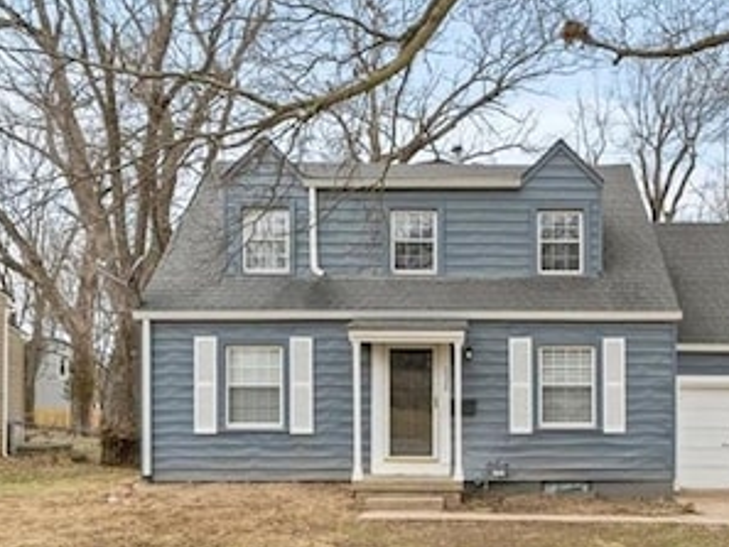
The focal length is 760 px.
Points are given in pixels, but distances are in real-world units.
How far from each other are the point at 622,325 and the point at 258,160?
686 centimetres

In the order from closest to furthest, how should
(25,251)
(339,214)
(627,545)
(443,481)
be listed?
(627,545) < (443,481) < (339,214) < (25,251)

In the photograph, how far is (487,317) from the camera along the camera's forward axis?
11.4 meters

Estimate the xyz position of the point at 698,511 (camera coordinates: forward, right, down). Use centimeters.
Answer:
(938, 450, 320)

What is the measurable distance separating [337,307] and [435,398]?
2055 millimetres

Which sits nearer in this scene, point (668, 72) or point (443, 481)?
point (668, 72)

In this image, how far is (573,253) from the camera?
1202 cm

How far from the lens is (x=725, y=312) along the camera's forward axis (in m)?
12.2

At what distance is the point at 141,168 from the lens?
6.14 m

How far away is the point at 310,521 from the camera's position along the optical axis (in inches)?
343

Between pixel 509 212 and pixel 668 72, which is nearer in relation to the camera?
pixel 668 72

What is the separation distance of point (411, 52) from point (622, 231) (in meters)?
8.68

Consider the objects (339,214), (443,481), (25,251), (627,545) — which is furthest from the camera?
(25,251)

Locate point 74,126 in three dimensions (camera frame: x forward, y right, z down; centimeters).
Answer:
(1137, -383, -193)

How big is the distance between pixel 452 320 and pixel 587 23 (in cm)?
591

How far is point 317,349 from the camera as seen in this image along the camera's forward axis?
11854 mm

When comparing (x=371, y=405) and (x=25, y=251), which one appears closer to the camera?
(x=371, y=405)

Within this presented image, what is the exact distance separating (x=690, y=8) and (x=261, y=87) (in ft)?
11.9

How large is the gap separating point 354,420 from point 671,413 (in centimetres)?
485

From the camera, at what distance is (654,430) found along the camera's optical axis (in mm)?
10758

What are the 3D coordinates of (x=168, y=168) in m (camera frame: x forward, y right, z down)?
(6.22, -1.45, -0.77)

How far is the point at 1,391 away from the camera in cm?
1869

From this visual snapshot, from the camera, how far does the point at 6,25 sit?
39.7 ft
